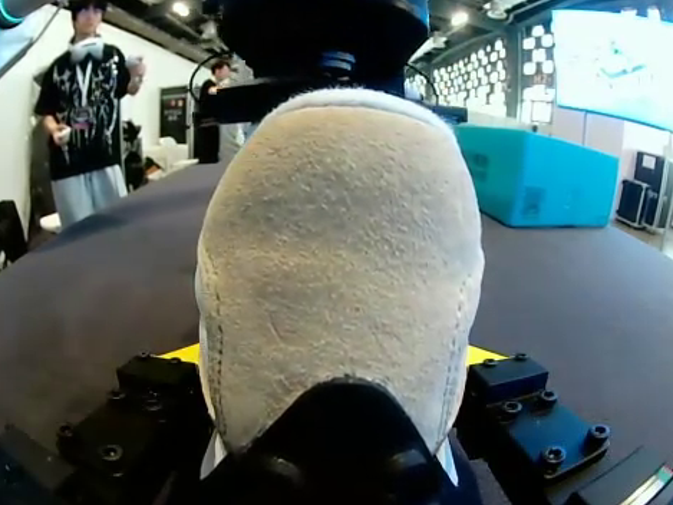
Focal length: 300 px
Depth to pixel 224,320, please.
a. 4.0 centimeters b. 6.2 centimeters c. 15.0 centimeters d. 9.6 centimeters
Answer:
b
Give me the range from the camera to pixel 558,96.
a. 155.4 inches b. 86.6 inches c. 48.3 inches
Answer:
c
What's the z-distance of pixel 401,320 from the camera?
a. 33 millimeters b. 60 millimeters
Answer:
b
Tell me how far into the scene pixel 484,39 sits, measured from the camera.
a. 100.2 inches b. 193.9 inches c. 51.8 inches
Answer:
b
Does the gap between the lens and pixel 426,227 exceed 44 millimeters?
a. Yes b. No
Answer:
a
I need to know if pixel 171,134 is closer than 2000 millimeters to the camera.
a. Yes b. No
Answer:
b
